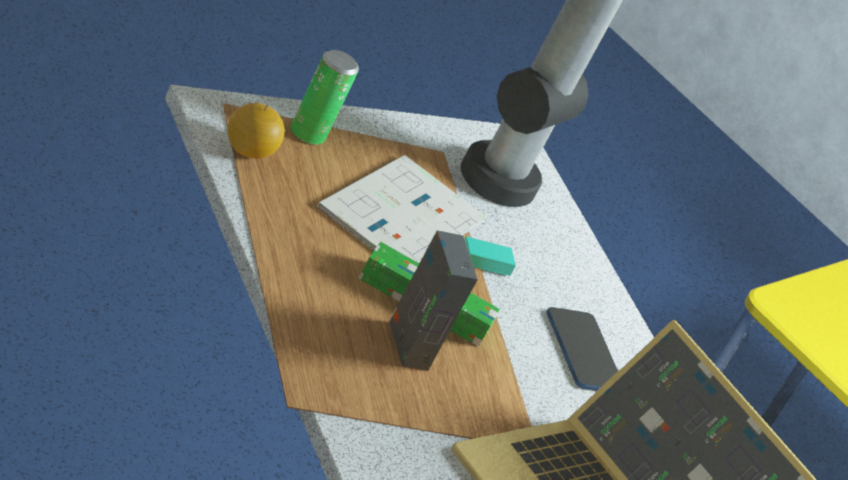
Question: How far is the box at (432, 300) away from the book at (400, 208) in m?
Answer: They're about 0.34 metres apart.

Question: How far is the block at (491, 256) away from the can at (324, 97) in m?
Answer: They're about 0.32 metres apart.

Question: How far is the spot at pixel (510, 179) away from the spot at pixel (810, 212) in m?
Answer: They're about 2.46 metres apart.

